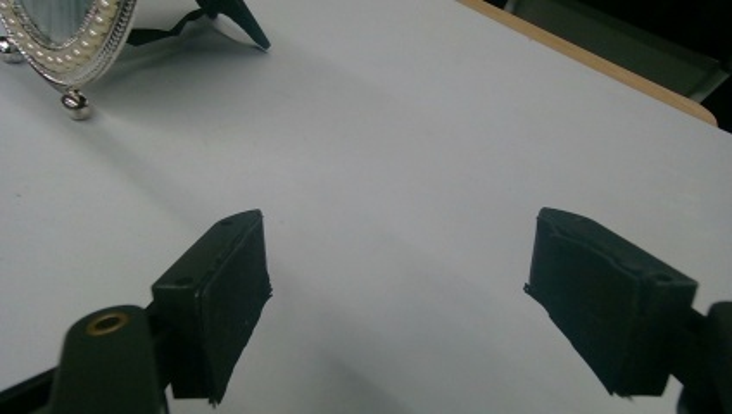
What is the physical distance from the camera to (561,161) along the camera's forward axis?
25.0 cm

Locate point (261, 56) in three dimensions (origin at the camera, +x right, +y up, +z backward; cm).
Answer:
(-6.8, 9.9, -24.5)

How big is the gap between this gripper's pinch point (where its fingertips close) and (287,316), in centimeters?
6.1

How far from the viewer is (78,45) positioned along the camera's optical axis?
0.158 meters

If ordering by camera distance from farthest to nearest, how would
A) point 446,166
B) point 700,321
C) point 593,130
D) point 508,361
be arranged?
point 593,130 → point 446,166 → point 508,361 → point 700,321

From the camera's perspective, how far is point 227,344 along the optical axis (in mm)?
72

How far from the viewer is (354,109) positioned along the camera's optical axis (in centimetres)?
23.2

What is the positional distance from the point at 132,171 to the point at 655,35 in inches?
78.94

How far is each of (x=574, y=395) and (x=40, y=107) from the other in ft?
0.887

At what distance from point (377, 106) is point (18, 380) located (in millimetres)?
206

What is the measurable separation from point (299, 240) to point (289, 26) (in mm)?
187

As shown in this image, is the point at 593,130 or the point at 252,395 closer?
the point at 252,395

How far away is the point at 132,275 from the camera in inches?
5.48

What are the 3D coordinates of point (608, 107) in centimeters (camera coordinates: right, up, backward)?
(20.6, 8.4, -31.6)

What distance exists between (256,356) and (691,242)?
260 mm

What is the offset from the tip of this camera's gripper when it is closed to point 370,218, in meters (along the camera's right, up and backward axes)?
(-0.006, 0.001, -0.070)

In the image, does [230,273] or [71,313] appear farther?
[71,313]

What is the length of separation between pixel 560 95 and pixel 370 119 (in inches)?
7.18

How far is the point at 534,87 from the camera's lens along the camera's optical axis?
30.8 centimetres

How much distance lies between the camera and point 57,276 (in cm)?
13.3

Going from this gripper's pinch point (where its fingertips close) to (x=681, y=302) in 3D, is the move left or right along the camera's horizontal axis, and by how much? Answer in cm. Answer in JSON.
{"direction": "right", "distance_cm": 4.4}

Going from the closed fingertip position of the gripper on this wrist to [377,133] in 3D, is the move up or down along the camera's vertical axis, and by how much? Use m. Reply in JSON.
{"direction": "up", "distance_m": 0.050}

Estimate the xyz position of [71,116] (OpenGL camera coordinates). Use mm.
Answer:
(-138, 43, -175)

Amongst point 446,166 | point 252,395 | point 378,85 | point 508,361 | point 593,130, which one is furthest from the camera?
point 593,130

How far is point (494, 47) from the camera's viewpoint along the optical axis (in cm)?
33.7

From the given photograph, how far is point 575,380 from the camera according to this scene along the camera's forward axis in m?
0.154
